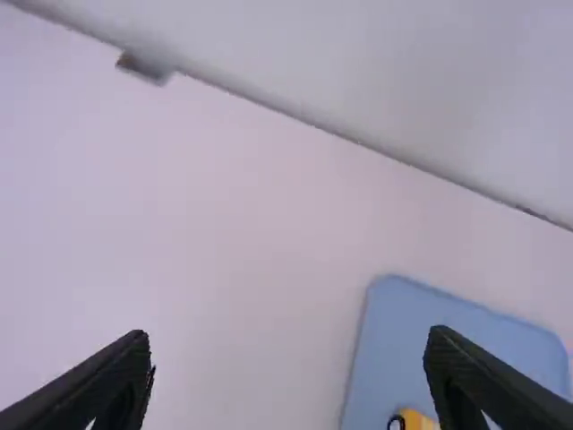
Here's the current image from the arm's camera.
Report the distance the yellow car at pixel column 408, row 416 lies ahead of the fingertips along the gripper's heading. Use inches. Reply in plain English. Along the gripper's pointing direction, the yellow car at pixel column 408, row 416 lies ahead of the fingertips by 6.3 in.
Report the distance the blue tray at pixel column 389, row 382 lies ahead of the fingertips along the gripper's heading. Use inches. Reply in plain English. Along the gripper's pointing direction, the blue tray at pixel column 389, row 382 lies ahead of the fingertips by 7.7 in.
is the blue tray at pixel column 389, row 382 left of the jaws No
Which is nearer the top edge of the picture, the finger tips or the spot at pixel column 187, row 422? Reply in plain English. The finger tips are closer to the top edge than the spot at pixel column 187, row 422.
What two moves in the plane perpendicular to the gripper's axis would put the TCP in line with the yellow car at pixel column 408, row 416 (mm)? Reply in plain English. To line the gripper up with the yellow car at pixel column 408, row 416 in its own frame, it should move 120 mm right and 259 mm down.
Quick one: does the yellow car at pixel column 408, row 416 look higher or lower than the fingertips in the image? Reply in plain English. In the image, the yellow car at pixel column 408, row 416 appears lower than the fingertips.
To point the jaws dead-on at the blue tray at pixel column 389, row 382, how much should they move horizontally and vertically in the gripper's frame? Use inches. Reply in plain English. To line the gripper up with the blue tray at pixel column 389, row 382 in its own frame, it should move 4.3 in right and 10.0 in down.
